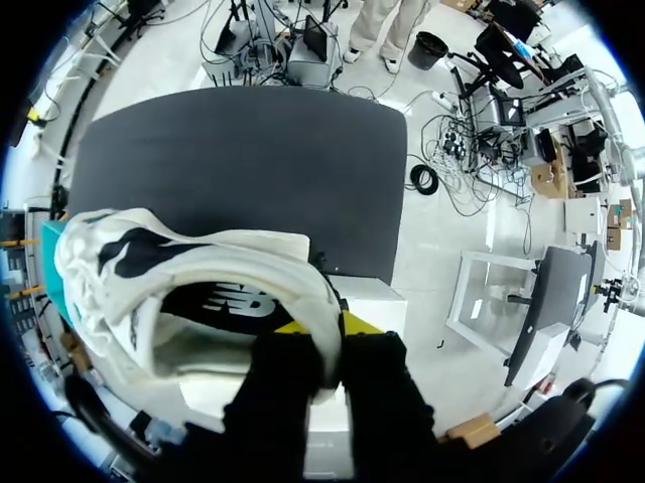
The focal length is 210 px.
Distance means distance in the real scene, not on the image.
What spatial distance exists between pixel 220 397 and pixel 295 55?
1.352 m

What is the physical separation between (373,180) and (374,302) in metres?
0.244

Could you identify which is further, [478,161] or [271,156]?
[478,161]

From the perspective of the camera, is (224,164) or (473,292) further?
(473,292)

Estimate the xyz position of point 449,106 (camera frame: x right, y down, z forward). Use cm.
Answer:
(92.0, -97.9, 117.1)

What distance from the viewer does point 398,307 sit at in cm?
28.3

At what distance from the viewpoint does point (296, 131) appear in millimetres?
394

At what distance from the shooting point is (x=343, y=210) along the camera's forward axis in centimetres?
40.9

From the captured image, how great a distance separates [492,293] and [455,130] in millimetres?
1270

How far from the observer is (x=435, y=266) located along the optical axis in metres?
1.254

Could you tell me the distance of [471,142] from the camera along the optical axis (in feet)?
3.950

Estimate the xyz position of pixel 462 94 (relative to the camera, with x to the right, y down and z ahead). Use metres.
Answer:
(1.081, -1.145, 1.153)

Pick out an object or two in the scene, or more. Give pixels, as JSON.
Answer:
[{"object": "sneaker", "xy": [182, 273]}]

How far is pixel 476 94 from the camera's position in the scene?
41.88 inches

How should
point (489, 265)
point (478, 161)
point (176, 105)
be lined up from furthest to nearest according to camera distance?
1. point (489, 265)
2. point (478, 161)
3. point (176, 105)

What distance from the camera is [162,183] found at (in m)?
0.371

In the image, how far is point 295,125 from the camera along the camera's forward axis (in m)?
0.394

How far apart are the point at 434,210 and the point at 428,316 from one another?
28.27 inches
